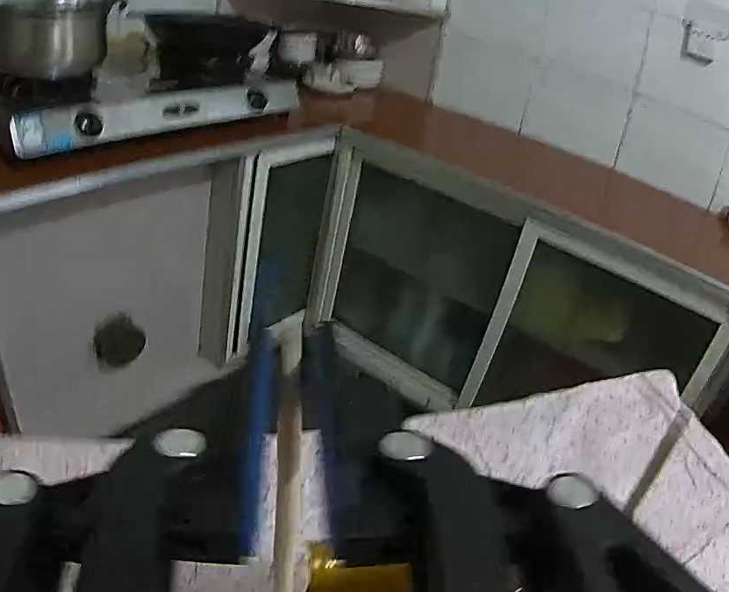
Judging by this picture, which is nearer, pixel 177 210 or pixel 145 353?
pixel 177 210

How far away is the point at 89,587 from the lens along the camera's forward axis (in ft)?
0.17

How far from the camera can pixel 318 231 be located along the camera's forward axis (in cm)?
146.7

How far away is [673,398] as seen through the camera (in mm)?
590

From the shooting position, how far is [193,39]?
1062 mm

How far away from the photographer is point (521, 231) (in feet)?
3.70

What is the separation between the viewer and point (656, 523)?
0.43 m

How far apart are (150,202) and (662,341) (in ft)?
3.66

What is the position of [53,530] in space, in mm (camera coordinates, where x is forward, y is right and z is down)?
(64, -43, 36)

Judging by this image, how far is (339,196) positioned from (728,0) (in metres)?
1.26

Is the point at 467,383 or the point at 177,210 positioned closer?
the point at 177,210

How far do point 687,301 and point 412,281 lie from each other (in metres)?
0.70

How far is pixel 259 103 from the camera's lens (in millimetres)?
1133

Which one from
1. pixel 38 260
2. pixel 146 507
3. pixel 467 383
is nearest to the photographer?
pixel 146 507

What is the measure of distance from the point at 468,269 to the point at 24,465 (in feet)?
3.58

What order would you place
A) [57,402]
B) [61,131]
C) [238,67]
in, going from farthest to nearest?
[238,67], [57,402], [61,131]

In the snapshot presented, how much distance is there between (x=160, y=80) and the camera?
1.06 m

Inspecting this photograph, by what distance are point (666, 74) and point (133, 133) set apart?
1.40m

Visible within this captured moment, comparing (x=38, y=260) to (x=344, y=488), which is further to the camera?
(x=38, y=260)

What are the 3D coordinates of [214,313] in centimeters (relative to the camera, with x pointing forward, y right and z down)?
(132.4, -37.3, 4.9)

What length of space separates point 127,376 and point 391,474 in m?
1.26

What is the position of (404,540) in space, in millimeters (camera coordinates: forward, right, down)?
(71, 6, 35)

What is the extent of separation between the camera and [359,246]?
1.46 m
